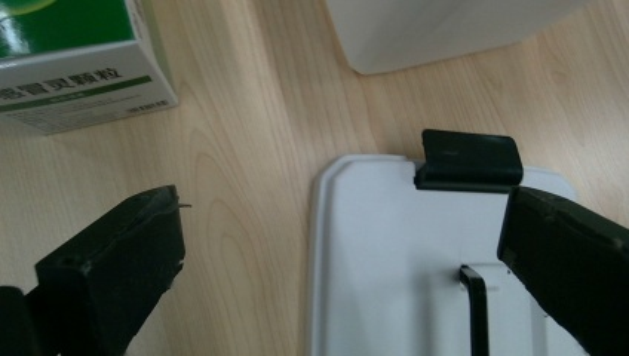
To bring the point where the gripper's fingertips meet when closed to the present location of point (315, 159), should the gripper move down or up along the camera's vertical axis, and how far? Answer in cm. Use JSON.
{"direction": "up", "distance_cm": 2.1}

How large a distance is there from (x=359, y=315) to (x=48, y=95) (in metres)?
0.184

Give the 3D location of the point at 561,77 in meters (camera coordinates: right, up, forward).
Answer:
(0.201, 0.082, 0.259)

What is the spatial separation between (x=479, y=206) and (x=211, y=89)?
183 mm

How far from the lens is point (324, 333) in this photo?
176 millimetres

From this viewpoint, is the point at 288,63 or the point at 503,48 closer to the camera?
the point at 288,63

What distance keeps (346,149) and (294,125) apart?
0.038 metres

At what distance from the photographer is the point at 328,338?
0.173m

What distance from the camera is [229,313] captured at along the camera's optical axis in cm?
18.9

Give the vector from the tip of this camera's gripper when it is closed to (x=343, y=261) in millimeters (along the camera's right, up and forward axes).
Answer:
(8, -38, 66)

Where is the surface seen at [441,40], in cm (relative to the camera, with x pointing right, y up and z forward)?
(7.5, 8.0, 18.6)

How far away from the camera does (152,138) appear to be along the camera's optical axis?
19.1 cm

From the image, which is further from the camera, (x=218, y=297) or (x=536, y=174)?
(x=536, y=174)

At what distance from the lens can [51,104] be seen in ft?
0.483

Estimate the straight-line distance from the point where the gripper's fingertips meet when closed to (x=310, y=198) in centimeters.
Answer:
9.5

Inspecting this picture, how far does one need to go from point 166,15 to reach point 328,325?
210mm

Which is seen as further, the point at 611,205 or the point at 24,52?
the point at 611,205

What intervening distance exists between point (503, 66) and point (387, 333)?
215 millimetres

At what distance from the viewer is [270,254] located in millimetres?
198

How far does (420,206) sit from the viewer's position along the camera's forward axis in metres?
0.191

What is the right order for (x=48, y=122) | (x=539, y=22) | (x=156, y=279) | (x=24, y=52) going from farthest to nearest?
(x=539, y=22) → (x=48, y=122) → (x=24, y=52) → (x=156, y=279)

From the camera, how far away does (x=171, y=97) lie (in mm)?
182

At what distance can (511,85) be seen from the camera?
0.248 meters

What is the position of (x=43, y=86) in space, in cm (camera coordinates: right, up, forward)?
(-11.1, 3.8, 13.2)

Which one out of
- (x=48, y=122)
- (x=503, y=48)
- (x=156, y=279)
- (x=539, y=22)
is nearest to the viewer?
(x=156, y=279)

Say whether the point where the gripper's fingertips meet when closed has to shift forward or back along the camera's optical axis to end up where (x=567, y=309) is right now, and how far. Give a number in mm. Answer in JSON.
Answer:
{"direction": "back", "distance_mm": 43}

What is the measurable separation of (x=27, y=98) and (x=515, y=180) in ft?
0.840
